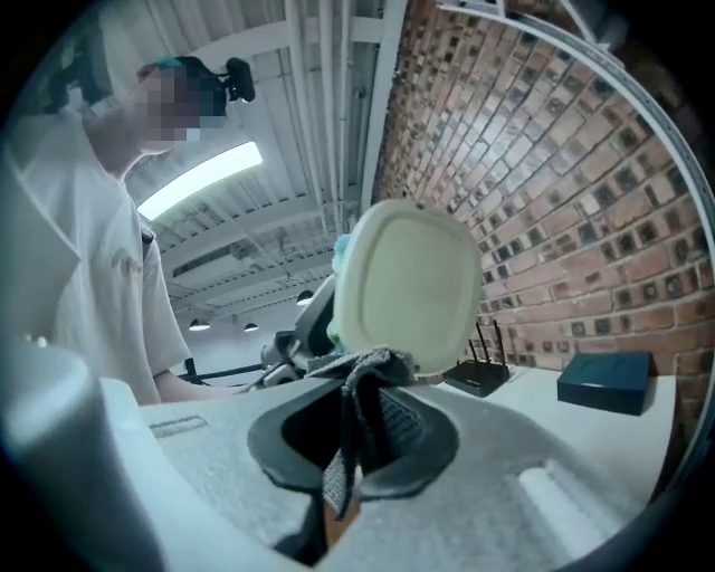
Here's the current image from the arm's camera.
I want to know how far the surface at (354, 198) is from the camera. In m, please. 2.15m
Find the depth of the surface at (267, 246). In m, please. 2.76m
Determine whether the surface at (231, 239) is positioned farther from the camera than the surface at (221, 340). no
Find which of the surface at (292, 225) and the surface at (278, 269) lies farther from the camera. the surface at (278, 269)
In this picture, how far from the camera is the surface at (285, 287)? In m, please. 4.24m
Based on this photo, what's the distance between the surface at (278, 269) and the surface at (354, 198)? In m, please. 2.50m
